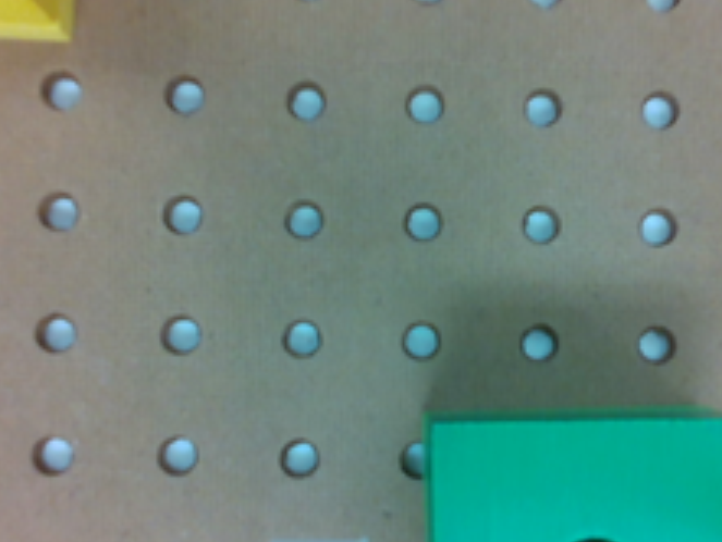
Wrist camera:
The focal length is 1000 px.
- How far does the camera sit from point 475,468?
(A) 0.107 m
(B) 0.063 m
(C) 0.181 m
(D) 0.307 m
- (C)
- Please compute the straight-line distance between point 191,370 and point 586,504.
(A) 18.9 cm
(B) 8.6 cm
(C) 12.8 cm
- (B)
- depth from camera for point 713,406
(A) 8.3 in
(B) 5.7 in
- (A)
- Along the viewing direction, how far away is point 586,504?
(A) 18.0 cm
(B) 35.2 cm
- (A)
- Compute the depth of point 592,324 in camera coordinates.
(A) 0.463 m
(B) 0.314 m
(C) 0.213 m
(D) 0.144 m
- (C)
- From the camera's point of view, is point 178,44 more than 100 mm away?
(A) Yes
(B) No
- (A)
